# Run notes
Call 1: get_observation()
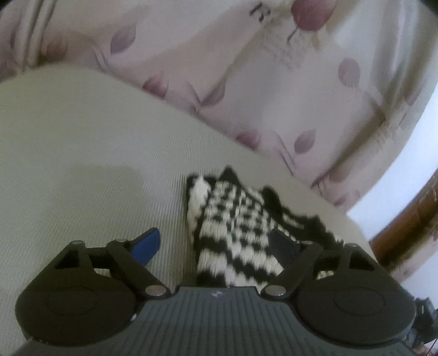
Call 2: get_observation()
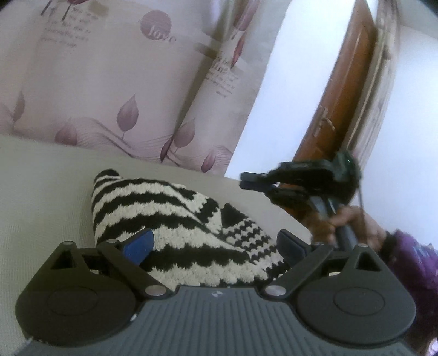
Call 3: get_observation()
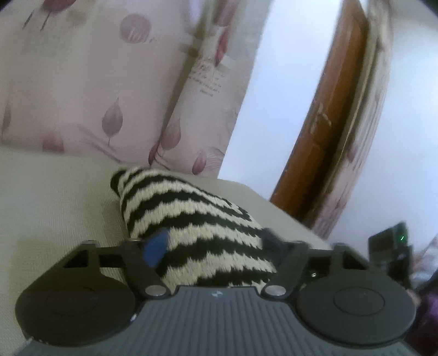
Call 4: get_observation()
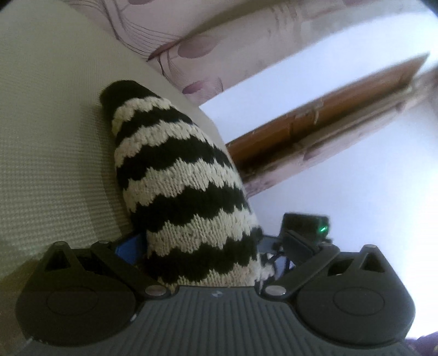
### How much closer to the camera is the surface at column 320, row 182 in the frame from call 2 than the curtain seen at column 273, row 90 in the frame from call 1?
11.0 centimetres

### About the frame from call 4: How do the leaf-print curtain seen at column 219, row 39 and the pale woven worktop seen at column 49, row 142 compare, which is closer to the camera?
the pale woven worktop

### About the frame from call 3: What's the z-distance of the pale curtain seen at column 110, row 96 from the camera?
about 39.2 centimetres

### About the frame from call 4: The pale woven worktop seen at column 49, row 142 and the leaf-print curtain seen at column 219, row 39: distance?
about 35.0 centimetres

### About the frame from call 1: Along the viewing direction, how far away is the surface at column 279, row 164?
about 54.4 centimetres

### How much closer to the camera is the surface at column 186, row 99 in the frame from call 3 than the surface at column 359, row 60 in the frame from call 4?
9.5 centimetres

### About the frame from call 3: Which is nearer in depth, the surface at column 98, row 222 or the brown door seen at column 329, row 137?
the surface at column 98, row 222

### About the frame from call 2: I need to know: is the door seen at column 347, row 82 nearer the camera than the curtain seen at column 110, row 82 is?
no

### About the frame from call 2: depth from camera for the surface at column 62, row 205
about 19.3 centimetres

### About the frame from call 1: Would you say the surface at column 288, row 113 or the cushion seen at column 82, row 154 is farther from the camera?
the surface at column 288, row 113

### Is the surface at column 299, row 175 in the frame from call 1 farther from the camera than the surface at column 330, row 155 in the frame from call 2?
no

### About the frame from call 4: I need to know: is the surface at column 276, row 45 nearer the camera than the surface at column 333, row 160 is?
yes

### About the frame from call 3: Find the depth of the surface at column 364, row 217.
about 120.0 centimetres

